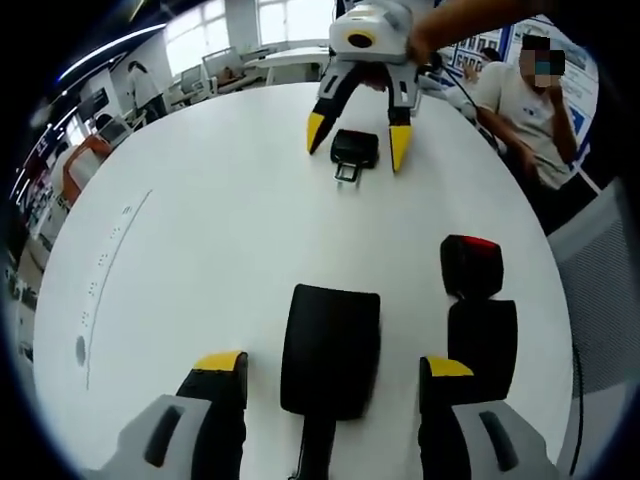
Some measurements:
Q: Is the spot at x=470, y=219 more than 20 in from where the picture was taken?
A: No.
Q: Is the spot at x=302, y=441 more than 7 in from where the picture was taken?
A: No.
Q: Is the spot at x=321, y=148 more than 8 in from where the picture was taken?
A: Yes.
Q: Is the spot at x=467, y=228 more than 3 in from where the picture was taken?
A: Yes.
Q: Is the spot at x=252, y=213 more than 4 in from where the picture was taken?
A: Yes.
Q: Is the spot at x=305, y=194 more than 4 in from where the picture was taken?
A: Yes.
